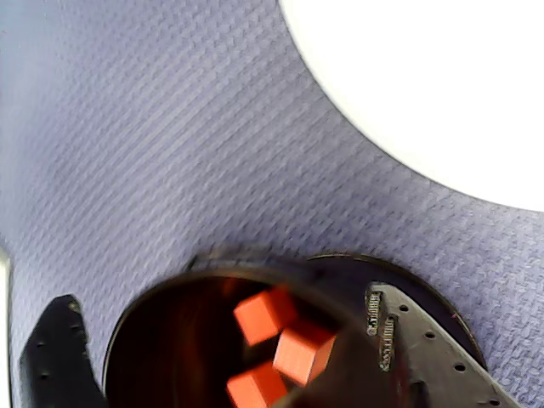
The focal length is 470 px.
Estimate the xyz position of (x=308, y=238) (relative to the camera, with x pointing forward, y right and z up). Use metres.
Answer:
(0.249, 0.002, -0.020)

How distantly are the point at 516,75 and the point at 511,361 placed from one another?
0.144 meters

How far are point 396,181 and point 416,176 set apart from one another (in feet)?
0.035

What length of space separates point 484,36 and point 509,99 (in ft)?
0.105

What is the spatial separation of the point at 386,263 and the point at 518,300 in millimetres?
72

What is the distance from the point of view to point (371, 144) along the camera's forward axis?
0.227 metres

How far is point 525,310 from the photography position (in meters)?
0.203

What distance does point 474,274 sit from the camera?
21.3 cm

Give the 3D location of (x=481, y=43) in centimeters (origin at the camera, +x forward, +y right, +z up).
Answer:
(19.3, 8.2, 7.4)

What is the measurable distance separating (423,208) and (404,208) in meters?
0.010

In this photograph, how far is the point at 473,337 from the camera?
0.211m

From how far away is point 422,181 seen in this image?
220mm

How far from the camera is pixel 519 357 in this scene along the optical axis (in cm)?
20.5

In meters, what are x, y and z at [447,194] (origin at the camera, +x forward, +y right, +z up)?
(0.213, 0.067, 0.003)

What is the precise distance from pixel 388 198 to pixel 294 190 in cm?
5.2

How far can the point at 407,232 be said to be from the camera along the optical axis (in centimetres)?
22.7

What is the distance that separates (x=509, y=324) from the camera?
207 millimetres

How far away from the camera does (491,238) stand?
0.207 metres
